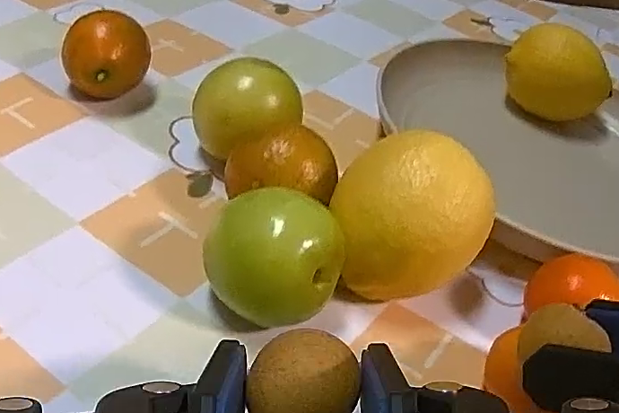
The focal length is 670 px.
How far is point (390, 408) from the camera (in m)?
0.115
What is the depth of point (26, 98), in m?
0.306
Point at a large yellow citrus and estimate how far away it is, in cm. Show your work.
Location: (412, 206)
Edges: (399, 132), (428, 291)
Apparent size = √((428 − 399)² + (291 − 132)²) = 162 px
True size ≈ 5.7 cm
Depth = focal length × true size / apparent size = 670 × 5.7 / 162 = 23.6 cm
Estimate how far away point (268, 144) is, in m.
0.248
